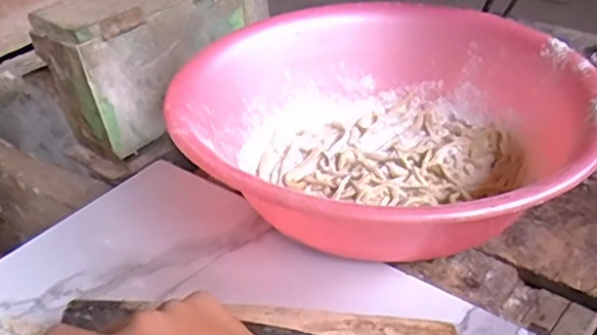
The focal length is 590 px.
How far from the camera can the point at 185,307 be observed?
0.352 metres

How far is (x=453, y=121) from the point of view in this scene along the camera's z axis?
719 mm

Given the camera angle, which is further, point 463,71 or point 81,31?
point 81,31

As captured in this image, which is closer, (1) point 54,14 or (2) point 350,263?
(2) point 350,263

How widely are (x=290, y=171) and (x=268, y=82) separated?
12.6 centimetres

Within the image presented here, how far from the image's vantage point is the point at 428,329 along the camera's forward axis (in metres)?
0.437

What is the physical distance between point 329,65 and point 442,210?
374 mm

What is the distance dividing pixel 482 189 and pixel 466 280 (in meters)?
0.110

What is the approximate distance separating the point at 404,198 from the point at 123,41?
60.8cm

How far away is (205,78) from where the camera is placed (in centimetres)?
62.6

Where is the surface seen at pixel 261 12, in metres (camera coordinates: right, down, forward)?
(-0.121, -0.523, 2.046)

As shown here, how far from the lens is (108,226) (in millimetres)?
623

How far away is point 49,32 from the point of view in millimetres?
960

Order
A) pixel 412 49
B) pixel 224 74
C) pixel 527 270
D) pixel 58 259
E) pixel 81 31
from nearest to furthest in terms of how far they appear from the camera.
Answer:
pixel 527 270 → pixel 58 259 → pixel 224 74 → pixel 412 49 → pixel 81 31

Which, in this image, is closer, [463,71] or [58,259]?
[58,259]

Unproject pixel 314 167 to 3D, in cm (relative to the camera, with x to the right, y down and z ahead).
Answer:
(1.8, 0.0, 63.8)

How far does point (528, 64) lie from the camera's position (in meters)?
0.646

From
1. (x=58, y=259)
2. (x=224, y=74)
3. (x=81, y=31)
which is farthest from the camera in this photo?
(x=81, y=31)

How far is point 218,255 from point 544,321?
21.69 inches

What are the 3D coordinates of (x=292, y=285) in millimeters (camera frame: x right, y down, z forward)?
(-5, 106, 534)

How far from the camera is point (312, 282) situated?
0.533 meters

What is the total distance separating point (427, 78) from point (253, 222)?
0.301 metres

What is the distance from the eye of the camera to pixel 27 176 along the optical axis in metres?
1.119
